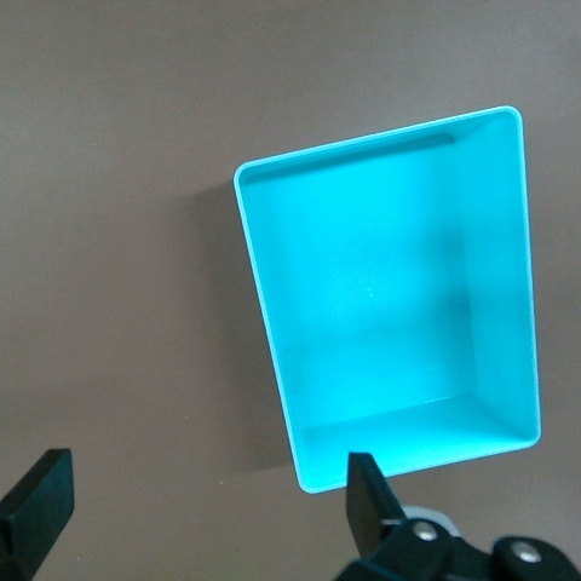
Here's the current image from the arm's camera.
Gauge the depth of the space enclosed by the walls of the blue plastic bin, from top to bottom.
Roughly 3.9 in

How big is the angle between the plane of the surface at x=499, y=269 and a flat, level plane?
Roughly 85 degrees

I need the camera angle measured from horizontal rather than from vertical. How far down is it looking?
Roughly 75 degrees

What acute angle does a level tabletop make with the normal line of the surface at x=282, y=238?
Roughly 90 degrees

